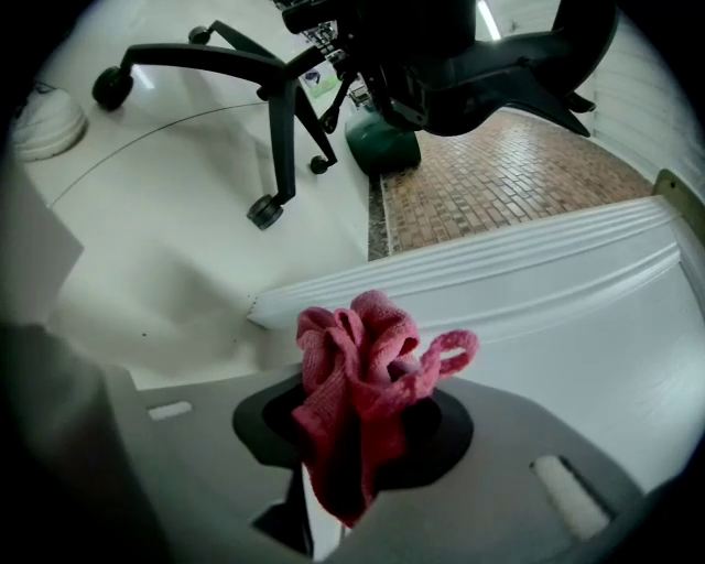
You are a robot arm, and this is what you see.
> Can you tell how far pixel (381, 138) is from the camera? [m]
1.087 m
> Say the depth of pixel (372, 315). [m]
0.101 m
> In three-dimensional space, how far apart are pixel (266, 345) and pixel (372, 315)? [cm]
25.2 cm
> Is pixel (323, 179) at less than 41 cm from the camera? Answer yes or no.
no
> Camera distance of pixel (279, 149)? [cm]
25.1 cm
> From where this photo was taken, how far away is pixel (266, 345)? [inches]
10.4 in
